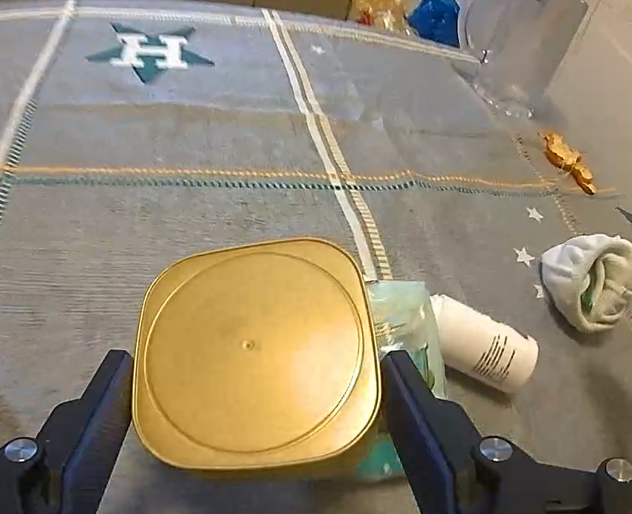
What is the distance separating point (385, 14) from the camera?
789mm

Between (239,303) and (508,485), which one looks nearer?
(508,485)

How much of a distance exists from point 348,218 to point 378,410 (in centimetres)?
17.4

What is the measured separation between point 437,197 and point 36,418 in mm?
269

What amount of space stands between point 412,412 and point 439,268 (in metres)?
0.175

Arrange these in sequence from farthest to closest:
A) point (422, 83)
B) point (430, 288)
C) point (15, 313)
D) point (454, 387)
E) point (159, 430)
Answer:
point (422, 83) > point (430, 288) > point (454, 387) > point (15, 313) > point (159, 430)

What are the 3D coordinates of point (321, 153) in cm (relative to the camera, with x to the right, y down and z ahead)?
(0.5, -6.9, 29.7)

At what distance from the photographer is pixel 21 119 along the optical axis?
0.240m

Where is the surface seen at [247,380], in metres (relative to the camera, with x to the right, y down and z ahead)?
(-0.016, 0.030, 0.106)

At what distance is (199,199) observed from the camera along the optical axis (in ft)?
0.790

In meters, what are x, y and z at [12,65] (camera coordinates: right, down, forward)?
(-0.234, -0.151, 0.274)

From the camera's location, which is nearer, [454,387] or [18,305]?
[18,305]

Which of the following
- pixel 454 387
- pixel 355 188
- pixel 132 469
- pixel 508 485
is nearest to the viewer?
pixel 508 485

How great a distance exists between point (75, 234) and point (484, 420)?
0.727 feet

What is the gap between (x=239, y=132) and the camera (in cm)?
28.9

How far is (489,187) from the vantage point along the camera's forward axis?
330 mm

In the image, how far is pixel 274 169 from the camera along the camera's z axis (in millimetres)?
274

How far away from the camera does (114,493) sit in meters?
0.137

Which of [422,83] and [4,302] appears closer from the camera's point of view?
[4,302]

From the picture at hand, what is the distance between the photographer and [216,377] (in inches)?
4.24

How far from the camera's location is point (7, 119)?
23.7 centimetres

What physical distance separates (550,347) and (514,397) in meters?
0.051

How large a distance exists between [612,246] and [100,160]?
1.038 feet
